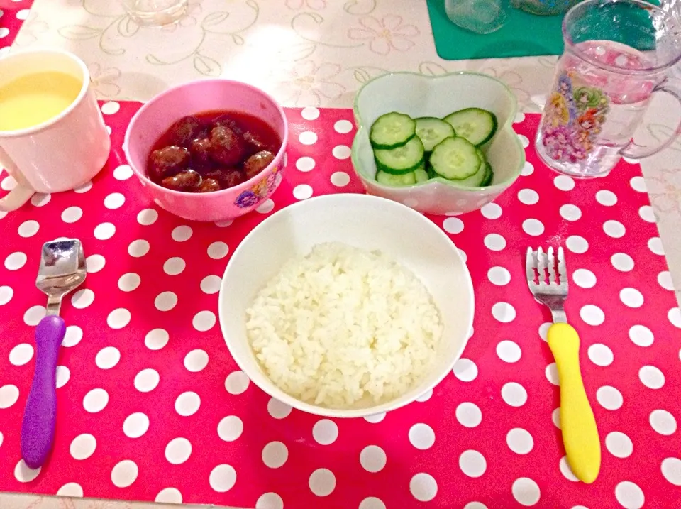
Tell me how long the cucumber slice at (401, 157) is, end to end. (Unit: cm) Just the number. 3.3
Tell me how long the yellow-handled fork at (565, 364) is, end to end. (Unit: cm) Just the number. 14.1
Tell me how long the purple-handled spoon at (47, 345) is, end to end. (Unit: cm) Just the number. 13.8
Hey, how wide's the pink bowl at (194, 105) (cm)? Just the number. 10.6
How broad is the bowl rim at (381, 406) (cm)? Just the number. 13.3
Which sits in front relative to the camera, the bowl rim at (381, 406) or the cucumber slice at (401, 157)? bowl rim
